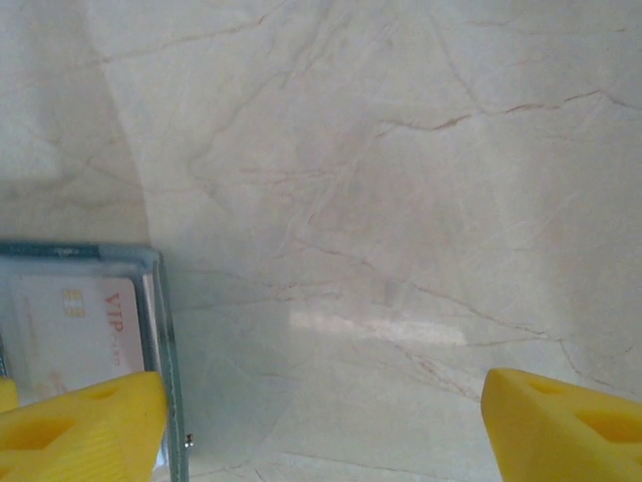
What depth would a depth sensor at the camera report for the card holder at 162,301?
15.7cm
In this picture, how far from the camera is point 79,117?
15.0cm
Quick one: point 306,326 or point 454,155, which is farther out from the camera?
Point 306,326
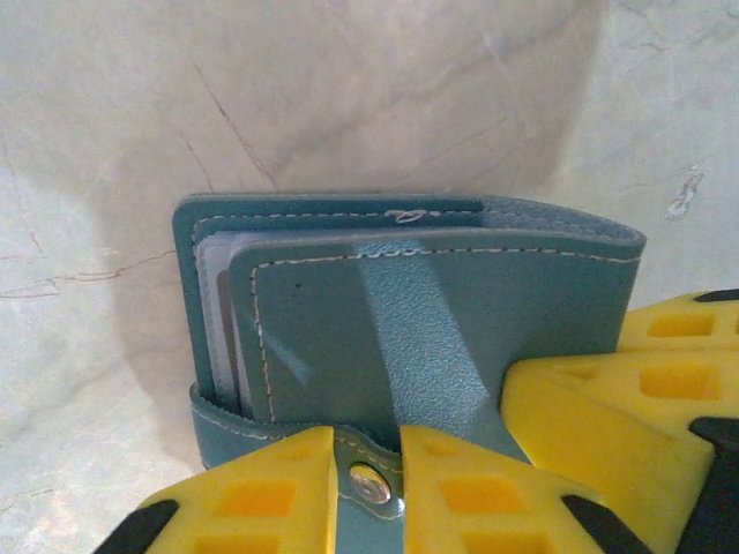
What depth would a depth sensor at the camera report for the strap at 370,479?
8.3cm
In this picture, how far from the camera is point 38,446?
10.1cm
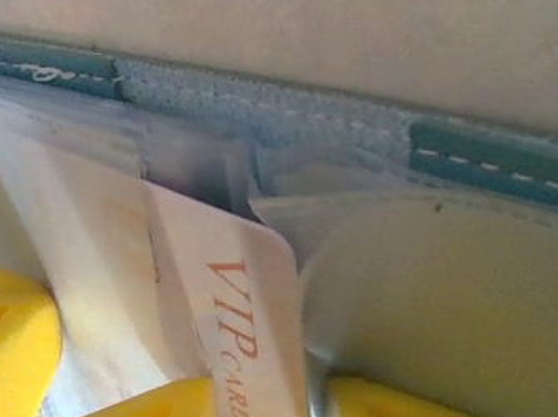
What depth would a depth sensor at the camera report for the VIP card at 235,330?
8.6cm
In this picture, how far from the camera is point 335,406?
8.4cm
